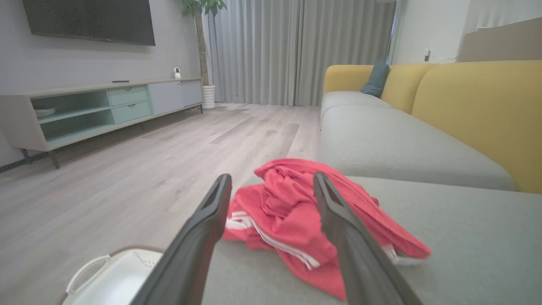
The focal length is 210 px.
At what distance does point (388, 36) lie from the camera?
10.314 ft

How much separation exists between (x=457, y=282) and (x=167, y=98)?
2.661 m

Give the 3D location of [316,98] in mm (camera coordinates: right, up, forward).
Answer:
(824, 1152, 3746)

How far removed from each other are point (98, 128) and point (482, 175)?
2362 millimetres

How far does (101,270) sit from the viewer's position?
52.6cm

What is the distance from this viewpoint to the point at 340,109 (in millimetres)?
1443

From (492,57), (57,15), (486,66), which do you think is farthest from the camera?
(57,15)

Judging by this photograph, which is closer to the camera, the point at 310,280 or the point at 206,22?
the point at 310,280

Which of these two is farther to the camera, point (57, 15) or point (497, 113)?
point (57, 15)

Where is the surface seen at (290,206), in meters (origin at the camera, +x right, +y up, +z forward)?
(0.027, -0.060, 0.281)

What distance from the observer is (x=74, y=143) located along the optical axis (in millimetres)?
1871

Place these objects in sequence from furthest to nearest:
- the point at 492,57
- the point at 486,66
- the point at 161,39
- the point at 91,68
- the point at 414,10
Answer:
1. the point at 161,39
2. the point at 414,10
3. the point at 91,68
4. the point at 492,57
5. the point at 486,66

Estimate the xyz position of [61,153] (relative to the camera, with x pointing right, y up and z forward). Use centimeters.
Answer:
(-176.5, 7.4, 166.2)

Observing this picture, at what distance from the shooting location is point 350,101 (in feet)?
5.920

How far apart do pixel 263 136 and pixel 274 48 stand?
2298 millimetres

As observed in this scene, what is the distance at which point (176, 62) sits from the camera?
2.978 meters

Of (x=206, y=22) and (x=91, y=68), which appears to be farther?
(x=206, y=22)

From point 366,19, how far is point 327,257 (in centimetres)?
398.3

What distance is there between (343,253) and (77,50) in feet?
8.318

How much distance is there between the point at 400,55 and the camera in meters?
2.675

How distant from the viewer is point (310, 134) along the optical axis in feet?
7.000

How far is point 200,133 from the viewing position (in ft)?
7.089

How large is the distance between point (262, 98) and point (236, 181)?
9.862 feet
